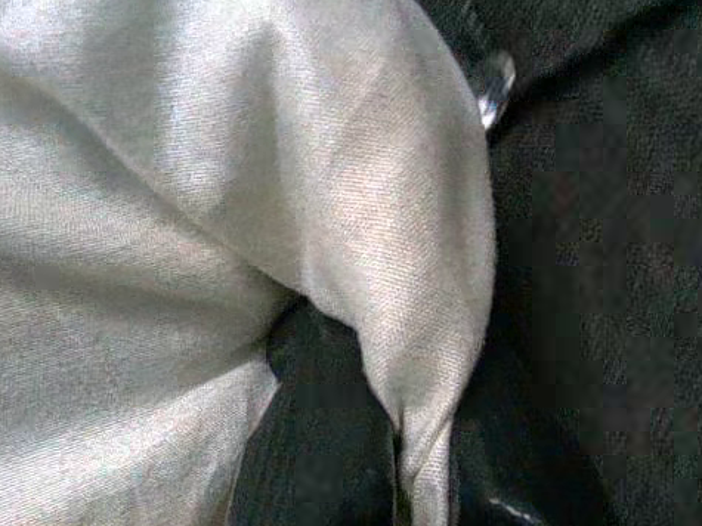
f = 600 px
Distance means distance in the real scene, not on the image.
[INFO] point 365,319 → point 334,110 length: 2 cm
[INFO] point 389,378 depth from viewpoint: 6 cm
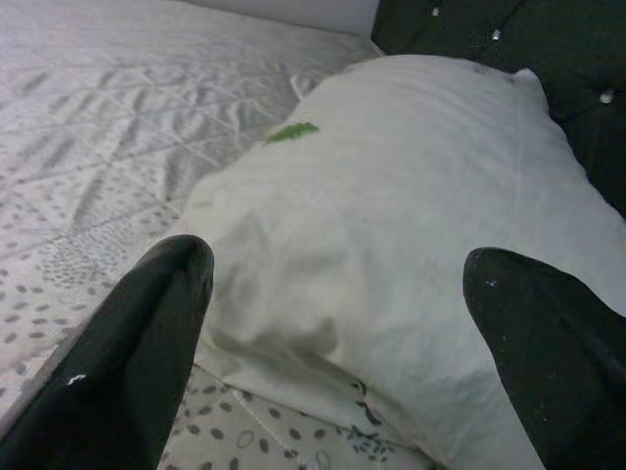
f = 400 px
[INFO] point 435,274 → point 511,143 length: 16 cm
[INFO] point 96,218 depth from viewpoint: 36 cm
